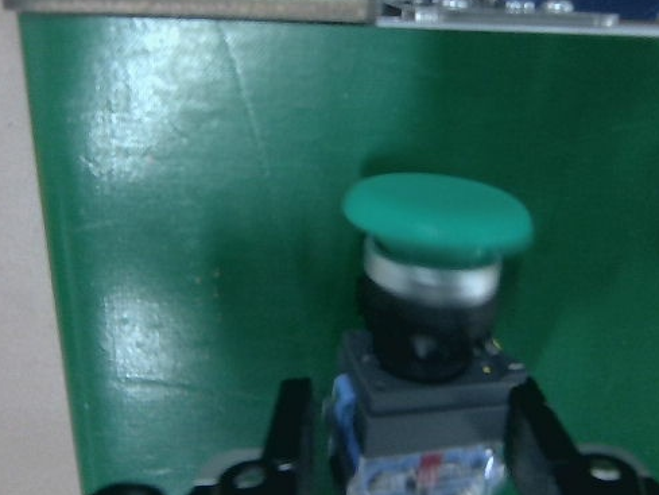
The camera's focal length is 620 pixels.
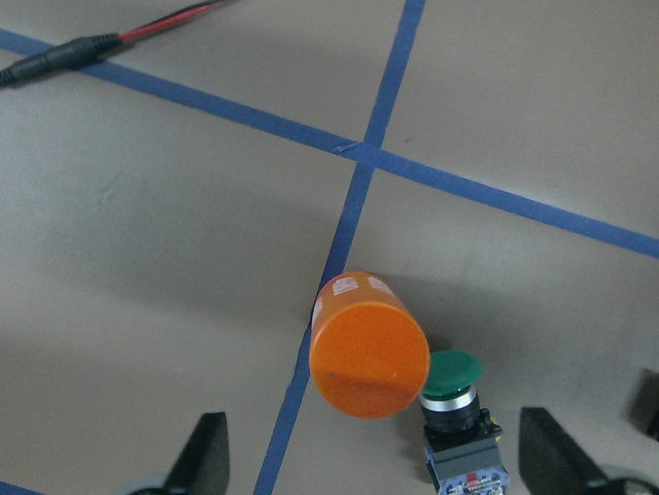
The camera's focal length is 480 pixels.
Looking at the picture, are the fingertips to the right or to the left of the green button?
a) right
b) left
b
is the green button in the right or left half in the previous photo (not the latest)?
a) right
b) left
a
